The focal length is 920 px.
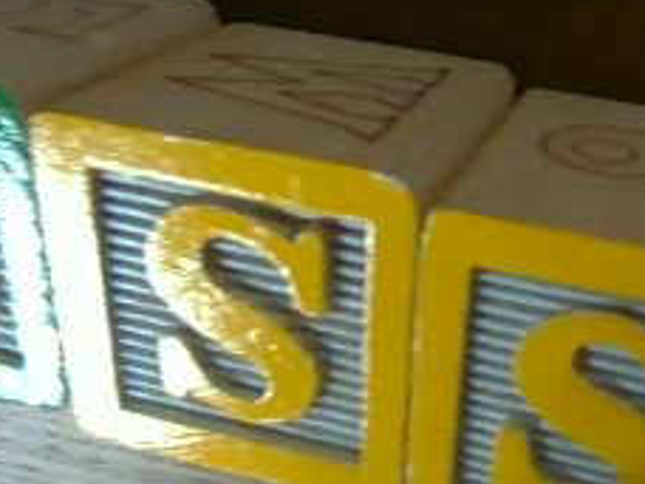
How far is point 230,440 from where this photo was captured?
7.9 cm

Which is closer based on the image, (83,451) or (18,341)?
(18,341)

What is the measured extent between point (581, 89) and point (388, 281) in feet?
0.106

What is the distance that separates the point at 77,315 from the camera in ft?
0.263

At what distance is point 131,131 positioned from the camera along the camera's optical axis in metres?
0.070

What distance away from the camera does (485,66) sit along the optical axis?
0.280ft

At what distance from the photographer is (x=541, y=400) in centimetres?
6.6

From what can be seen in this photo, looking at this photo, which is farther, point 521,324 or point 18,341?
point 18,341

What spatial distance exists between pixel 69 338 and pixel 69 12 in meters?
0.030

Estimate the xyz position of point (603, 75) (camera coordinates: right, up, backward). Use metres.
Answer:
(0.026, 0.016, -0.084)

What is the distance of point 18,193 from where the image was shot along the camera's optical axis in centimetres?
7.7

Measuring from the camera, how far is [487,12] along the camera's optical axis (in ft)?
0.283

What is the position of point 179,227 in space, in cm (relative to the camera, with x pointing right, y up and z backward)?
(-1.0, 0.1, -7.2)

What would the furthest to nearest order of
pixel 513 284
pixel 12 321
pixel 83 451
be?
pixel 83 451 > pixel 12 321 > pixel 513 284

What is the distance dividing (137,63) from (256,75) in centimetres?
1.1

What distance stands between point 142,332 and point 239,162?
1.9 centimetres

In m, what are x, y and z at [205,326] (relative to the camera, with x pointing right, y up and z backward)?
(-0.009, -0.007, -0.075)

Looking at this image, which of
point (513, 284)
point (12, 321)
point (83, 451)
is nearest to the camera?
point (513, 284)

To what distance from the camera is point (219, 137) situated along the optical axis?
6.9 cm

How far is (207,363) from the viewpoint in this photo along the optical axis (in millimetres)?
78
